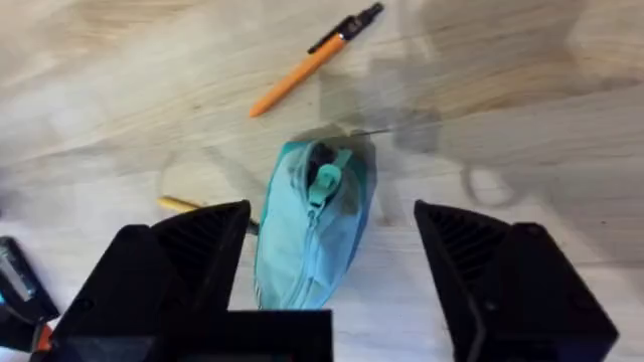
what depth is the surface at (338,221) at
26.5 centimetres

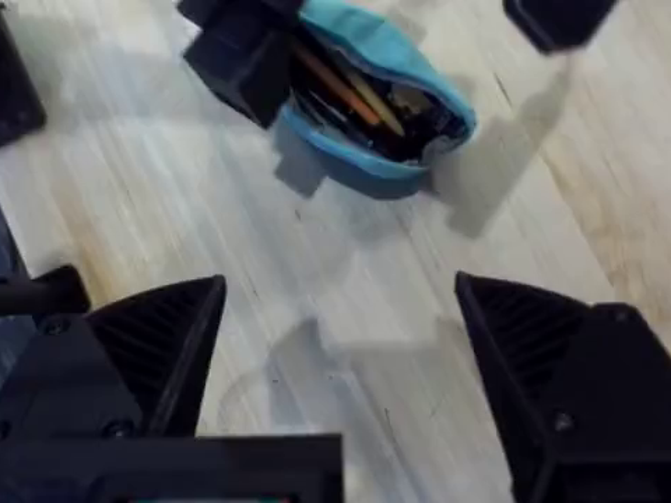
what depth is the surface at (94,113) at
46.4 centimetres

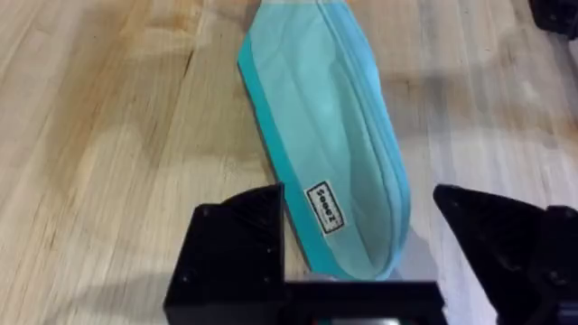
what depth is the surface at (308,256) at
22.8 centimetres

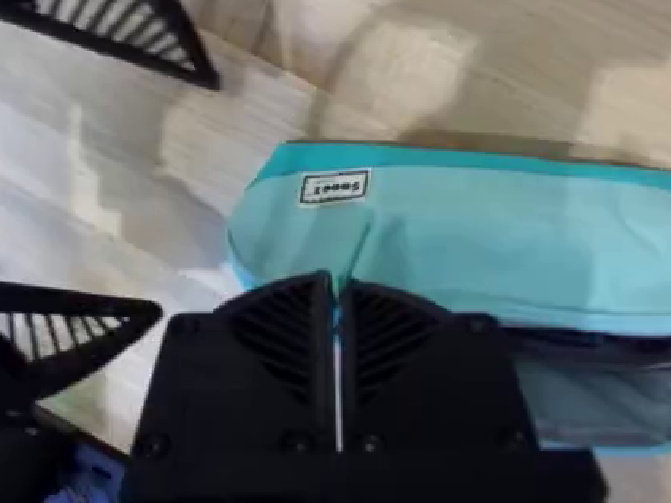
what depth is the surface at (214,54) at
30.5 centimetres

